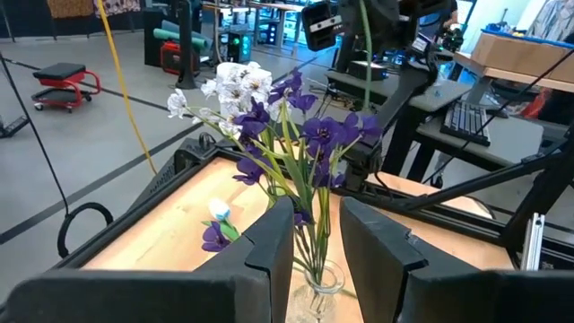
the purple bloom near (216, 241) L-R distance from jaws ... Left: 7.2 centimeters
the purple bloom near (216, 241) approach-axis distance ahead of gripper ... 11.1 centimeters
Image up/down needed from the gripper axis for the purple bloom near (216, 241) ... Down
